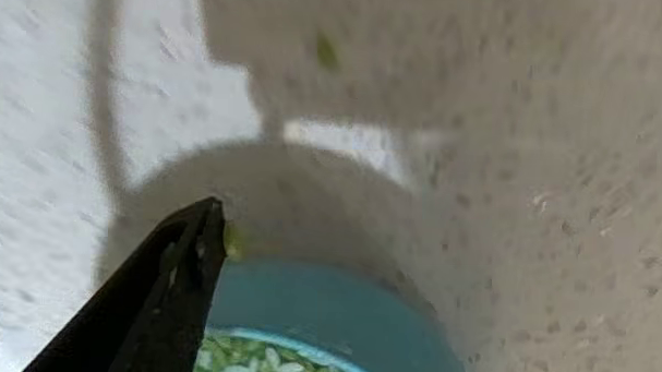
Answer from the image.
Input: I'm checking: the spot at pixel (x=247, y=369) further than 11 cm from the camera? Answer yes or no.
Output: yes
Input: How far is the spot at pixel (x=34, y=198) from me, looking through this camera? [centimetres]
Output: 21.0 cm
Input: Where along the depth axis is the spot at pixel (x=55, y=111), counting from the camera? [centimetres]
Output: 20.0 cm
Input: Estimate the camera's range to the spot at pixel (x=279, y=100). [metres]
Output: 0.184 m
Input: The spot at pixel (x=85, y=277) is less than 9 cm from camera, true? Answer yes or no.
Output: no
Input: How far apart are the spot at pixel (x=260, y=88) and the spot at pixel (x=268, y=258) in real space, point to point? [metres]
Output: 0.047 m
